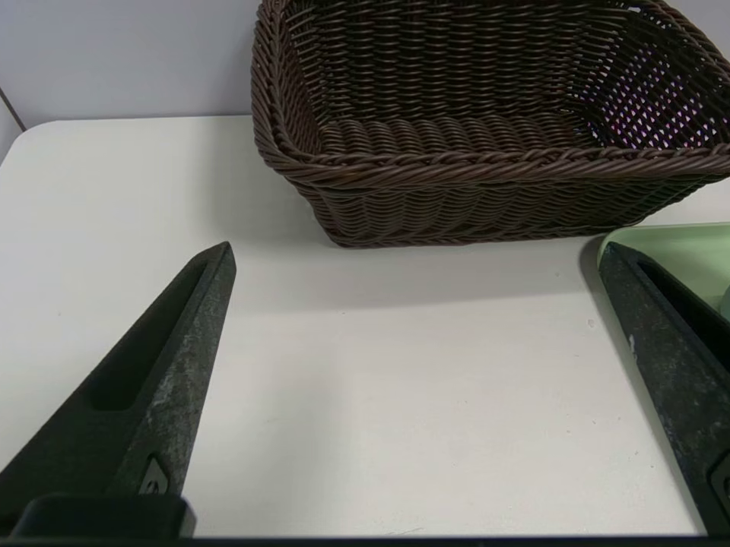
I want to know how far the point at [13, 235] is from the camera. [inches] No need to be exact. 13
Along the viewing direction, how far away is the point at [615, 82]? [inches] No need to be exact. 15
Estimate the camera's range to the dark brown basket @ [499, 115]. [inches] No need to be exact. 16
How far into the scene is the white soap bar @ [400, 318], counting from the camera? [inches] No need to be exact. not found
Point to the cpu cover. no cpu cover visible
